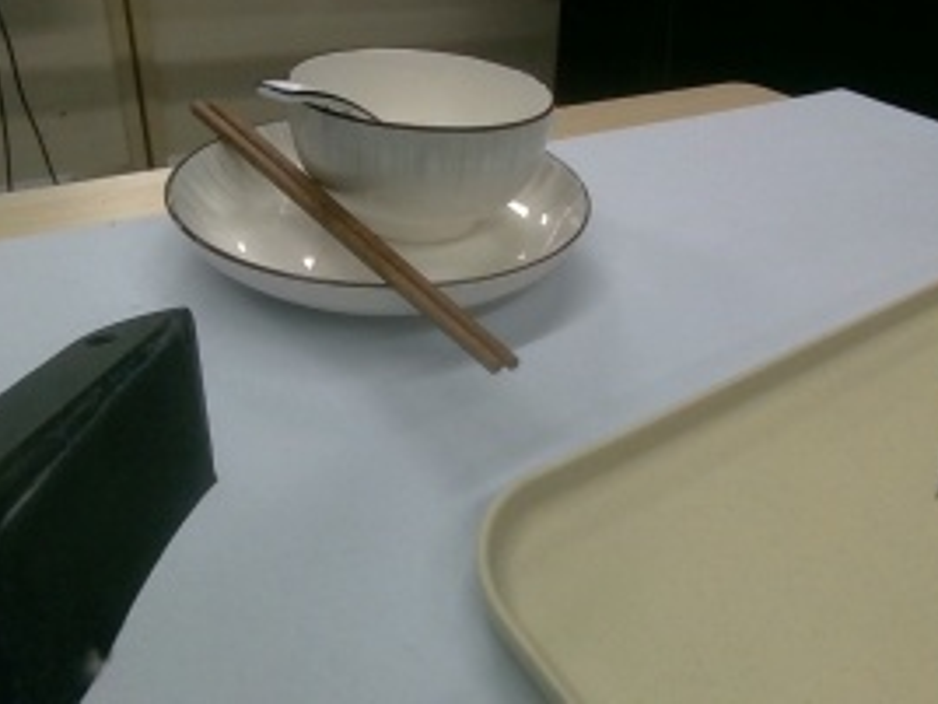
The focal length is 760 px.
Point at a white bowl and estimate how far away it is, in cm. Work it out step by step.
Position in the image: (425, 169)
Edges: (295, 145), (544, 145)
Size in pixels = 544 - 295 = 249 px
Real size ≈ 10.0 cm
Depth = focal length · real size / size in pixels = 760 · 10.0 / 249 = 30.5 cm
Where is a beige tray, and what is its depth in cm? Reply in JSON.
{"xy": [740, 558], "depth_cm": 20.9}
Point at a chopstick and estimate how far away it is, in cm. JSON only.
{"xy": [250, 145], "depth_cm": 33.8}
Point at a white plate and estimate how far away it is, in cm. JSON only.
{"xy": [250, 229], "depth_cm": 33.8}
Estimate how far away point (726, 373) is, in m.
0.291
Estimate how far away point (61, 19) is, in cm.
123.3
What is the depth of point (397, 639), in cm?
18.3
